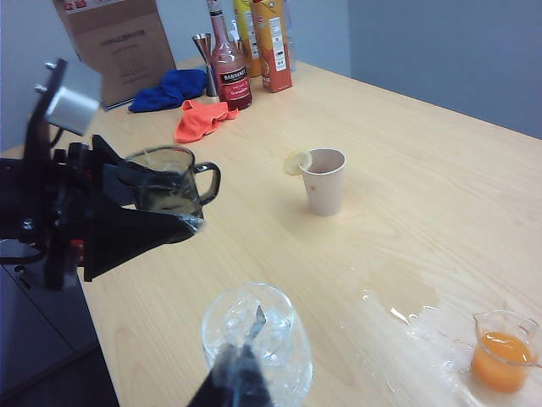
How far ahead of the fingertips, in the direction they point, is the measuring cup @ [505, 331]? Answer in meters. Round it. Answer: approx. 0.24 m
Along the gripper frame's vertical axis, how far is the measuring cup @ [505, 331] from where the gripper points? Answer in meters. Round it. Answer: 0.27 m down
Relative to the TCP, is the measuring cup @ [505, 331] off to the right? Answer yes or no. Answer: yes
